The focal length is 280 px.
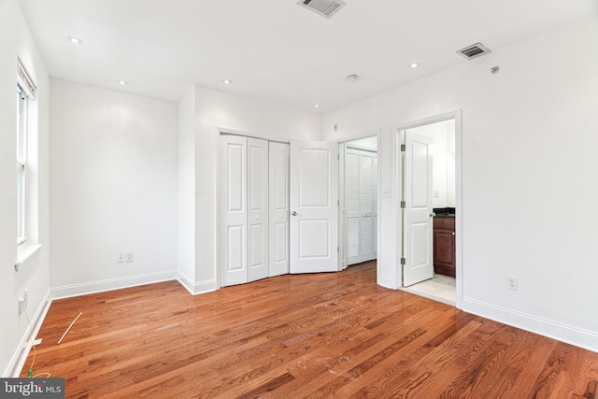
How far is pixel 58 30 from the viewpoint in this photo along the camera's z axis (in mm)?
2381

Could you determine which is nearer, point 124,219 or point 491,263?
point 491,263

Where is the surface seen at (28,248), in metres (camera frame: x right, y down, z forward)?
(-2.42, 0.43, 2.50)

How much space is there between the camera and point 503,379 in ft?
6.01

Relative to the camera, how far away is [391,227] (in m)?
3.65

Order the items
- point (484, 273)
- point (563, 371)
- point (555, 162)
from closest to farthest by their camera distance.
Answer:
1. point (563, 371)
2. point (555, 162)
3. point (484, 273)

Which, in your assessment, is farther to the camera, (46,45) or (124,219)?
(124,219)

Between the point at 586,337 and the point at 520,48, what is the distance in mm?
2497

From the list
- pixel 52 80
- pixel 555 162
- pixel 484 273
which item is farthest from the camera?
pixel 52 80

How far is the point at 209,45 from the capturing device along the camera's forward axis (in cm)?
262

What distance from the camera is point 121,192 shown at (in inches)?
147

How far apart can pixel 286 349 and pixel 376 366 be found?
0.68 m

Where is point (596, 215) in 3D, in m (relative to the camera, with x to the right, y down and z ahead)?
(2.30, 0.12, 2.17)

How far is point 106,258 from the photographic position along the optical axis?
3.63 meters

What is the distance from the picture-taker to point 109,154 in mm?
3652

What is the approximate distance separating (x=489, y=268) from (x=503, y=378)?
3.85ft

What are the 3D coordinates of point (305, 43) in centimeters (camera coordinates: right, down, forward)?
(6, -145, 260)

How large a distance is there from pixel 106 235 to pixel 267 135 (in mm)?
2521

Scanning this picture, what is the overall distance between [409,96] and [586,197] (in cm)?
198

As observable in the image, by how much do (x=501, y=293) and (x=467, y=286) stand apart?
0.30 metres

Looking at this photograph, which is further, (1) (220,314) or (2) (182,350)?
(1) (220,314)

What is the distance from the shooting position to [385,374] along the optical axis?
74.2 inches

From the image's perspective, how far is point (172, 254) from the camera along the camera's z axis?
4.11 m
